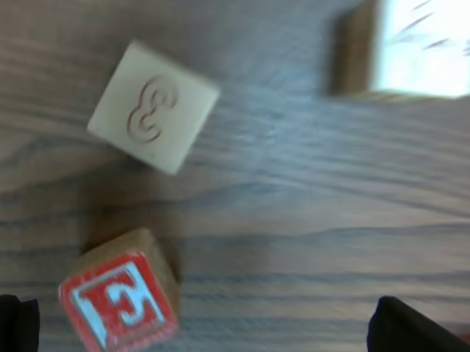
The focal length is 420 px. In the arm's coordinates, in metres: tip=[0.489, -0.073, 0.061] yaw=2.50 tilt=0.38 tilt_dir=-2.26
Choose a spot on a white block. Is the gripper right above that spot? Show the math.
White block: at (421, 26)
Where the gripper would land: (183, 248)
Offset right in the image ≈ 0.070 m
Offset up in the image ≈ 0.076 m
Image right, in the arm's axes = (cos(yaw), sin(yaw)) = (cos(2.50), sin(2.50)) = (-0.801, 0.598)
Image up, in the arm's axes = (-sin(yaw), cos(yaw)) = (-0.598, -0.801)
Move = offset right × image right + offset up × image up = 0.070 × (-0.801, 0.598) + 0.076 × (-0.598, -0.801) = (-0.102, -0.019) m
Target = tip + move = (0.489, -0.073) + (-0.102, -0.019) = (0.387, -0.092) m
Distance to move = √((-0.102)² + (-0.019)²) = 0.104 m
Lined up (within 0.02 m)? 0.104 ≥ 0.02, so no
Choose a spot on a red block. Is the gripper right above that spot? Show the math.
Red block: at (119, 290)
Where the gripper would land: (183, 248)
Offset right in the image ≈ -0.020 m
Offset up in the image ≈ -0.006 m
Image right, in the arm's axes = (cos(yaw), sin(yaw)) = (cos(2.50), sin(2.50)) = (-0.801, 0.598)
Image up, in the arm's axes = (-sin(yaw), cos(yaw)) = (-0.598, -0.801)
Move = offset right × image right + offset up × image up = -0.020 × (-0.801, 0.598) + (-0.006) × (-0.598, -0.801) = (0.020, -0.007) m
Target = tip + move = (0.489, -0.073) + (0.020, -0.007) = (0.509, -0.080) m
Distance to move = √(0.020² + (-0.007)²) = 0.021 m
Lined up (within 0.02 m)? 0.021 ≥ 0.02, so no
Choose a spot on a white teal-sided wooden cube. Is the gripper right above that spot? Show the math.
White teal-sided wooden cube: at (156, 102)
Where the gripper would land: (183, 248)
Offset right in the image ≈ -0.009 m
Offset up in the image ≈ 0.052 m
Image right, in the arm's axes = (cos(yaw), sin(yaw)) = (cos(2.50), sin(2.50)) = (-0.801, 0.598)
Image up, in the arm's axes = (-sin(yaw), cos(yaw)) = (-0.598, -0.801)
Move = offset right × image right + offset up × image up = -0.009 × (-0.801, 0.598) + 0.052 × (-0.598, -0.801) = (-0.024, -0.047) m
Target = tip + move = (0.489, -0.073) + (-0.024, -0.047) = (0.465, -0.120) m
Distance to move = √((-0.024)² + (-0.047)²) = 0.053 m
Lined up (within 0.02 m)? 0.053 ≥ 0.02, so no
